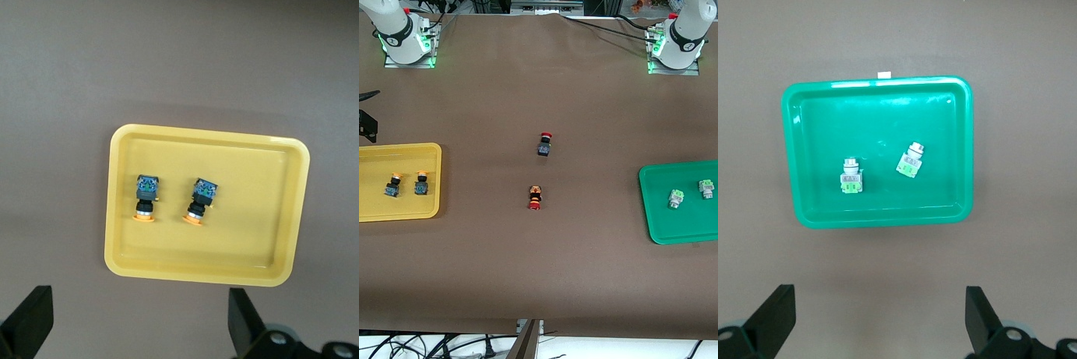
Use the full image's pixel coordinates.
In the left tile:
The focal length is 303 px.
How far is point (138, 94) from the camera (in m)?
0.51
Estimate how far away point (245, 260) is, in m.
0.56
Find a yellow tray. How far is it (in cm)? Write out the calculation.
Position in the image: (255, 223)
Edges: (106, 197), (300, 215)
Size in the image = √((300 − 106)² + (215 − 197)²) = 195 px
Actual size ≈ 33.4 cm
Distance = focal length × actual size ÷ size in the image = 303 × 33.4 ÷ 195 = 51.9 cm
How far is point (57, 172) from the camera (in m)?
0.53
